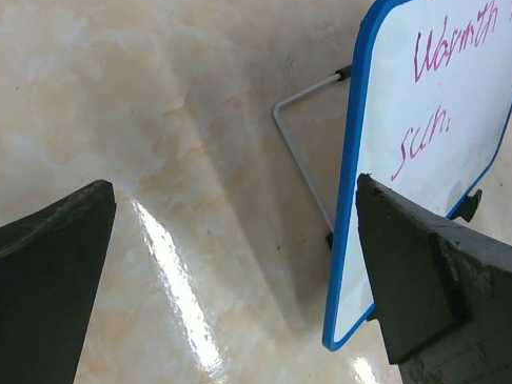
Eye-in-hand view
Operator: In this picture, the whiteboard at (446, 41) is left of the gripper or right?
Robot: right
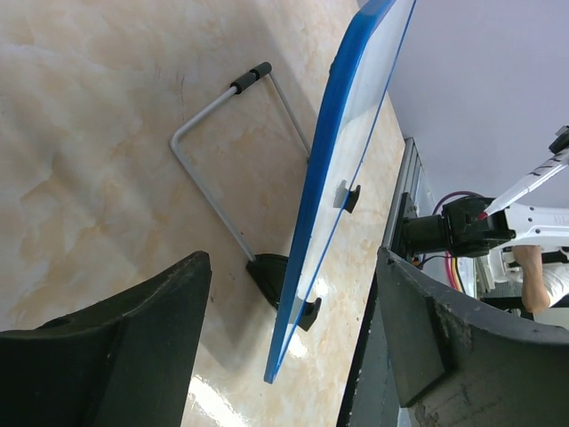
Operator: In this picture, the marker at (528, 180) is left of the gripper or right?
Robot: right
